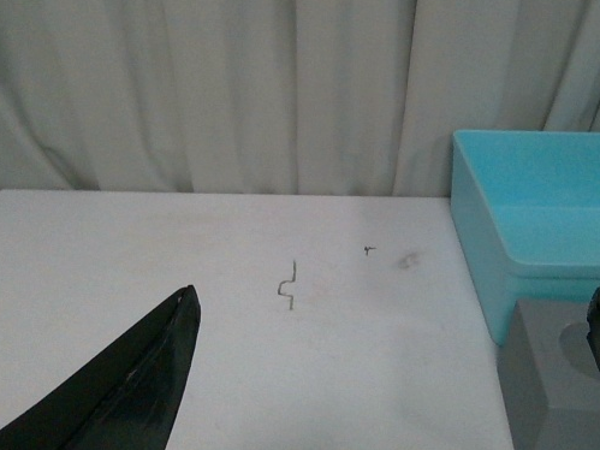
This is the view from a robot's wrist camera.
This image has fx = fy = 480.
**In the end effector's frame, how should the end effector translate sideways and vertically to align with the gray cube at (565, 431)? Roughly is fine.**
It's 13 cm to the right and 19 cm down in the gripper's frame.

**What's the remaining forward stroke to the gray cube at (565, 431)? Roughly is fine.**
10 cm from the fingertips.

